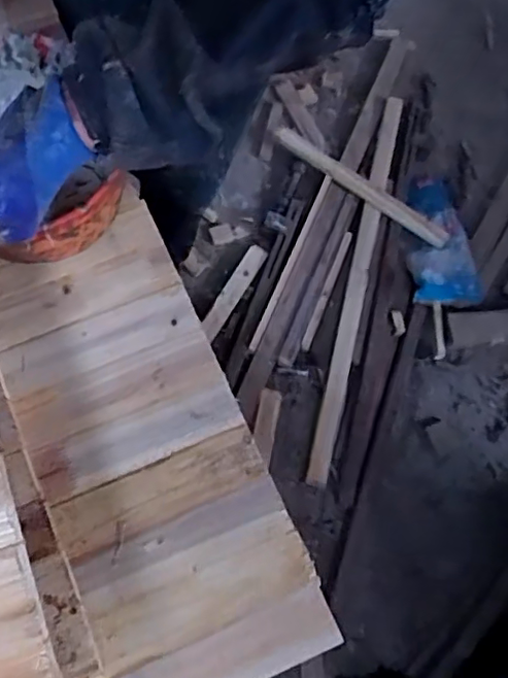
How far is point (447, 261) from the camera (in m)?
1.315
